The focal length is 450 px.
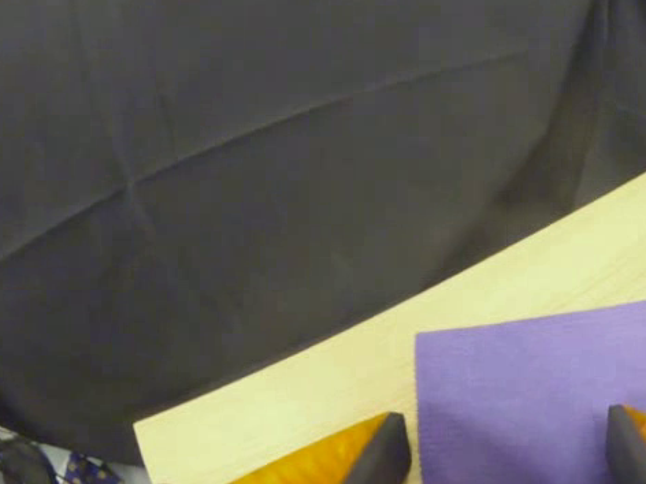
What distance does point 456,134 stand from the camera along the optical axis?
64.4 centimetres

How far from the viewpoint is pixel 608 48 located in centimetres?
64.1

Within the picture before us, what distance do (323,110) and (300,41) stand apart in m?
0.11

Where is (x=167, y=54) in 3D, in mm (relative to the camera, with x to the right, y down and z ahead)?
(-210, -237, 462)

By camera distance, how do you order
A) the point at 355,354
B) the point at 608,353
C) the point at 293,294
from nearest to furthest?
the point at 608,353 < the point at 355,354 < the point at 293,294

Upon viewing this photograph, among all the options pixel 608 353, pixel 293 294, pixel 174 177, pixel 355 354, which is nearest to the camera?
pixel 608 353

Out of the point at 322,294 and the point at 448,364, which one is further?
the point at 322,294

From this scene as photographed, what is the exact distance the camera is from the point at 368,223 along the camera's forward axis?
67.3cm

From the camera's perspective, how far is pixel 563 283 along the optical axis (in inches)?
7.51

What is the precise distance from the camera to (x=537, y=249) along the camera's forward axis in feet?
0.71

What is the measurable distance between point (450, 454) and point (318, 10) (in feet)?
1.79

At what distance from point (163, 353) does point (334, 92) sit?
0.51 metres

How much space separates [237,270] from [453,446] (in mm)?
522

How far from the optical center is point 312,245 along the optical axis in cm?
65.9

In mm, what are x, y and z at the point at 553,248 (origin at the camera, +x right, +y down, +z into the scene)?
(124, 5, 213)

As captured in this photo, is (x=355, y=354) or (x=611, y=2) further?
(x=611, y=2)

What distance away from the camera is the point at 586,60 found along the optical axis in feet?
2.12

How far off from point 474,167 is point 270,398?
61.2cm

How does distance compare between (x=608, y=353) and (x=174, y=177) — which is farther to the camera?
(x=174, y=177)

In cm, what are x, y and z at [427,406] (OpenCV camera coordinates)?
(3.6, 7.4, 15.9)

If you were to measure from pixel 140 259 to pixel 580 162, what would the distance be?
2.731 ft

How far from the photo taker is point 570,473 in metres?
0.12

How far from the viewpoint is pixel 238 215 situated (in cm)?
59.7
